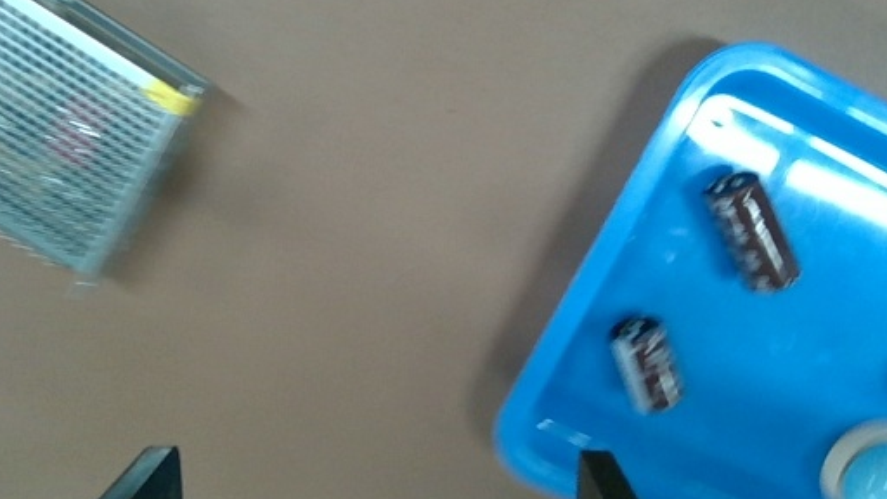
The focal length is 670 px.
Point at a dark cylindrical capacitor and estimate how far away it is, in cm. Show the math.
Location: (737, 198)
Edges: (726, 177), (778, 289)
Size in pixels = √((778 - 726)² + (289 - 177)²) = 123 px
Actual size ≈ 6.5 cm
Distance = focal length · actual size / size in pixels = 670 · 6.5 / 123 = 35.4 cm
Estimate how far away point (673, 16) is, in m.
0.348
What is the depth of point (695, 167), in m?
0.364
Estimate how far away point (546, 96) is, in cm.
35.8
